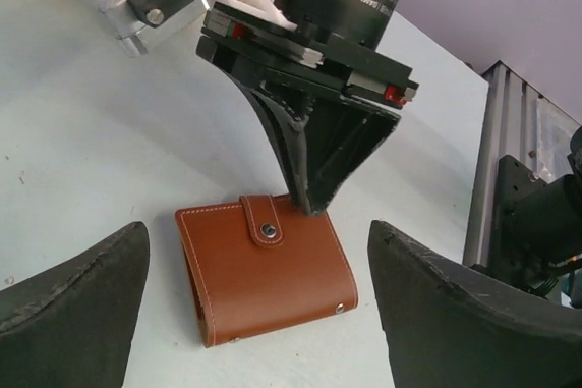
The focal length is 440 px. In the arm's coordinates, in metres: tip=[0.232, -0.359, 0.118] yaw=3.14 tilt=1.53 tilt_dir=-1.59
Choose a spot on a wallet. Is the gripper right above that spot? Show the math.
Wallet: pixel (271, 276)
Going straight down, the gripper lands at: (172, 328)
Error right in the image ≈ 0.050 m
Error up in the image ≈ 0.031 m
Image right, in the arm's axes = (cos(yaw), sin(yaw)) = (cos(3.14), sin(3.14)) = (-1.000, 0.002)
Image up, in the arm's axes = (-sin(yaw), cos(yaw)) = (-0.002, -1.000)
Move = error right × image right + error up × image up = 0.050 × (-1.000, 0.002) + 0.031 × (-0.002, -1.000) = (-0.050, -0.031) m
Goal = tip + move = (0.232, -0.359) + (-0.050, -0.031) = (0.182, -0.390) m
Length of the move = √((-0.050)² + (-0.031)²) = 0.059 m
Lined up (within 0.02 m)? 0.059 ≥ 0.02, so no
